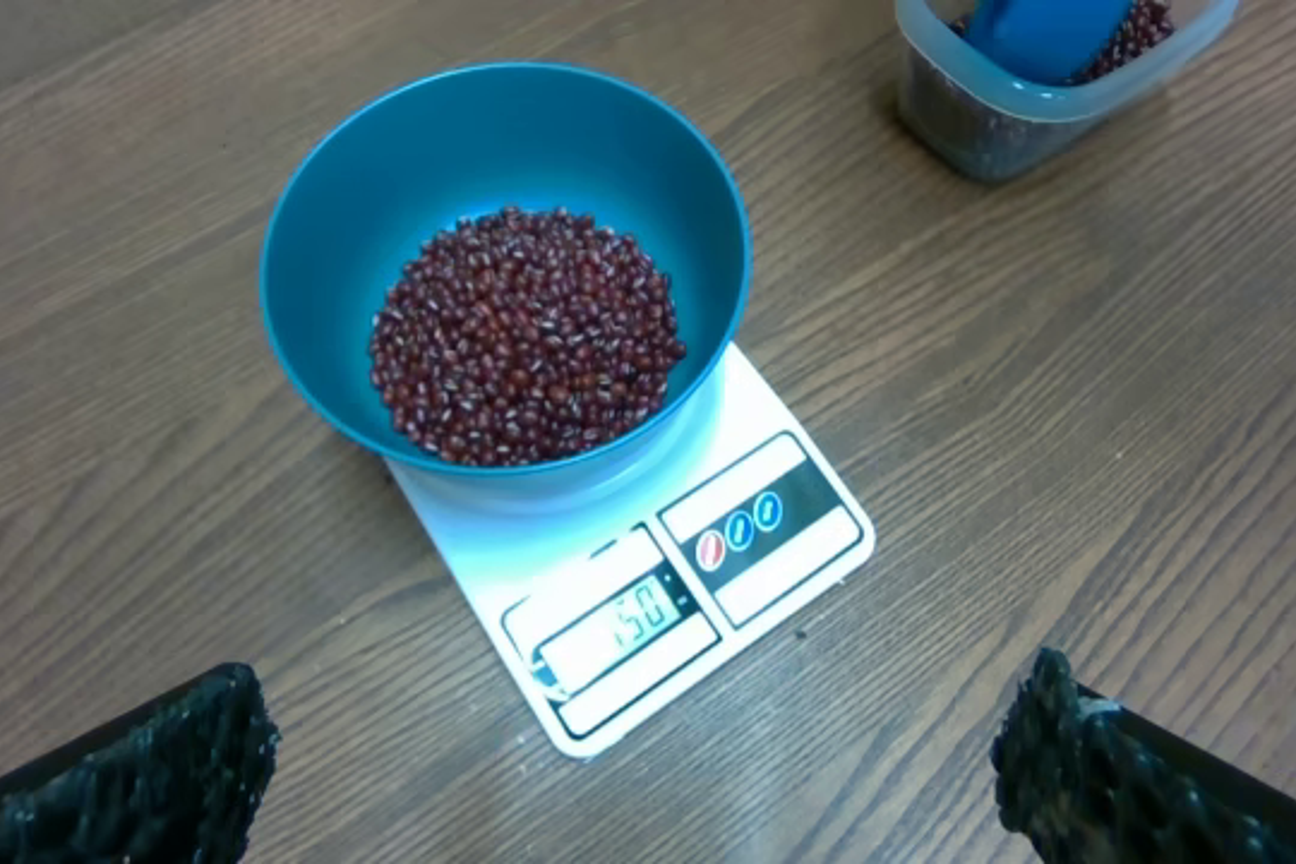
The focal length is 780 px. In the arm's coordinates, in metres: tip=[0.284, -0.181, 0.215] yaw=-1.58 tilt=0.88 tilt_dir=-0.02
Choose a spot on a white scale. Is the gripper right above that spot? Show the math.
White scale: pixel (630, 577)
Spot straight below the gripper: (638, 763)
Error right in the picture ≈ -0.005 m
Error up in the picture ≈ 0.068 m
Picture right, in the arm's axes = (cos(yaw), sin(yaw)) = (cos(-1.58), sin(-1.58)) = (-0.009, -1.000)
Picture up, in the arm's axes = (-sin(yaw), cos(yaw)) = (1.000, -0.009)
Move = error right * picture right + error up * picture up = -0.005 * (-0.009, -1.000) + 0.068 * (1.000, -0.009) = (0.068, 0.004) m
Target = tip + move = (0.284, -0.181) + (0.068, 0.004) = (0.352, -0.177) m
Distance to move = sqrt(0.068^2 + 0.004^2) = 0.068 m
Lined up (within 0.02 m)? 0.068 >= 0.02, so no
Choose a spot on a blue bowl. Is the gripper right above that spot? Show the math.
Blue bowl: pixel (538, 135)
Spot straight below the gripper: (638, 763)
Error right in the picture ≈ -0.044 m
Error up in the picture ≈ 0.236 m
Picture right, in the arm's axes = (cos(yaw), sin(yaw)) = (cos(-1.58), sin(-1.58)) = (-0.009, -1.000)
Picture up, in the arm's axes = (-sin(yaw), cos(yaw)) = (1.000, -0.009)
Move = error right * picture right + error up * picture up = -0.044 * (-0.009, -1.000) + 0.236 * (1.000, -0.009) = (0.236, 0.042) m
Target = tip + move = (0.284, -0.181) + (0.236, 0.042) = (0.520, -0.139) m
Distance to move = sqrt(0.236^2 + 0.042^2) = 0.240 m
Lined up (within 0.02 m)? 0.240 >= 0.02, so no
